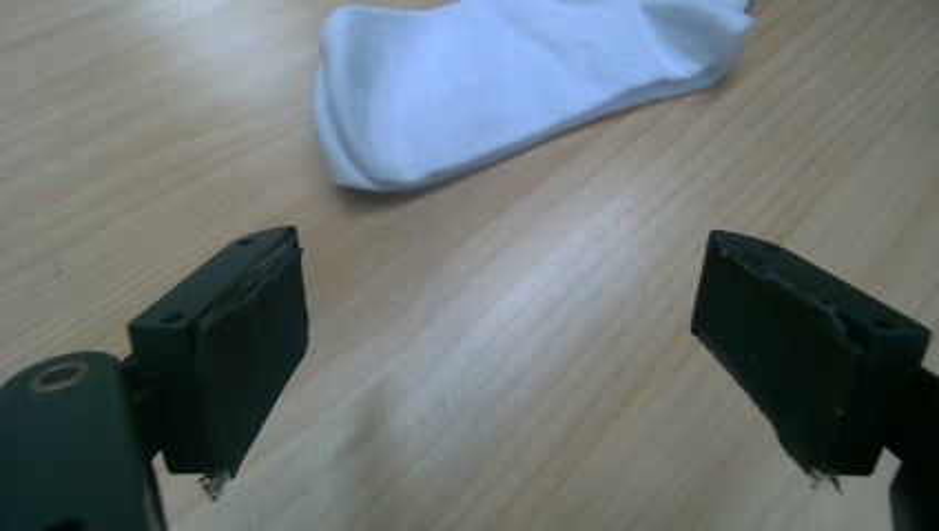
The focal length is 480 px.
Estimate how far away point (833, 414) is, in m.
0.07
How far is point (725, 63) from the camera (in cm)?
19.6
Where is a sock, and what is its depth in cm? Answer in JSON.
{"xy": [521, 82], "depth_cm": 18.9}
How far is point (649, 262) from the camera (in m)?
0.16
